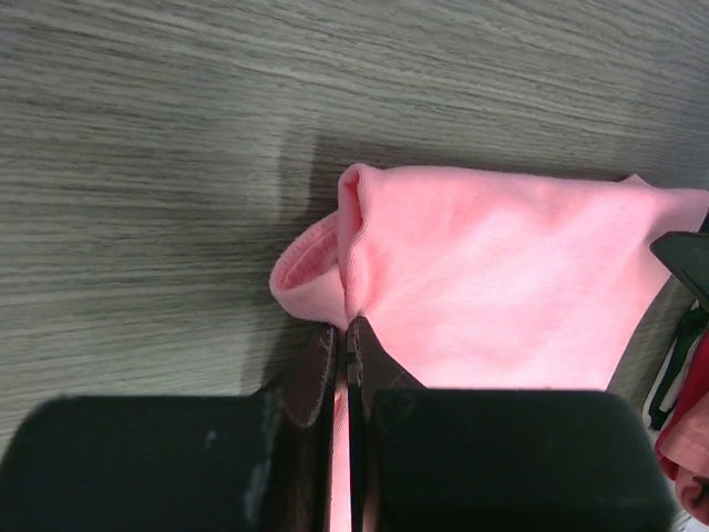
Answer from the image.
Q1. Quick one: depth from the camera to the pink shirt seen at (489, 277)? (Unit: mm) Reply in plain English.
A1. The z-distance from the camera to the pink shirt seen at (489, 277) is 177 millimetres.

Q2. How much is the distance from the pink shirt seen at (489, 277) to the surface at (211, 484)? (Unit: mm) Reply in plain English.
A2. As the crow flies, the pink shirt seen at (489, 277) to the surface at (211, 484) is 161 millimetres.

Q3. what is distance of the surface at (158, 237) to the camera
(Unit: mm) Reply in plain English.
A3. By my estimate, the surface at (158, 237) is 124 millimetres from the camera.

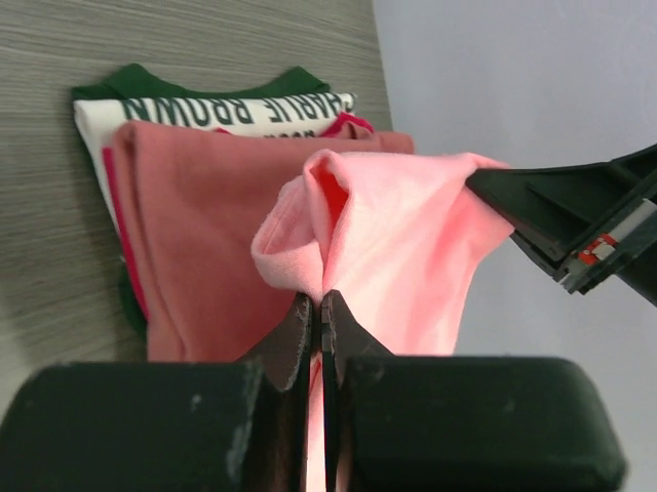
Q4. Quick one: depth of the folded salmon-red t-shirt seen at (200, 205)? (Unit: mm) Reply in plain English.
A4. The z-distance from the camera to the folded salmon-red t-shirt seen at (200, 205) is 206 millimetres.

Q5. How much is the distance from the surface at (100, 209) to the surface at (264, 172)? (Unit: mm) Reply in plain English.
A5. As the crow flies, the surface at (100, 209) to the surface at (264, 172) is 97 millimetres.

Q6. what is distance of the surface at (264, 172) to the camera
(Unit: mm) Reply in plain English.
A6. By my estimate, the surface at (264, 172) is 246 millimetres from the camera.

